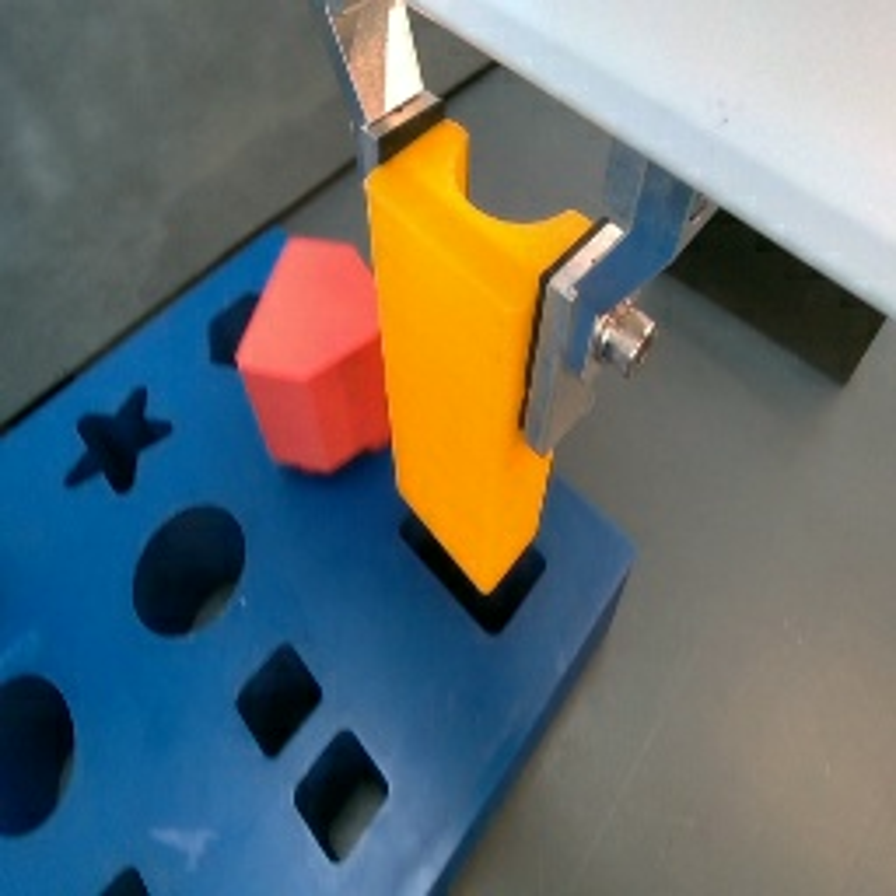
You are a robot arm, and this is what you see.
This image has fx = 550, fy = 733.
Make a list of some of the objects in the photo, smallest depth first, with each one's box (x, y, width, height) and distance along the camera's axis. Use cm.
red hexagonal block: [234, 238, 154, 234]; 18.6 cm
blue shape sorter board: [0, 231, 630, 665]; 18.9 cm

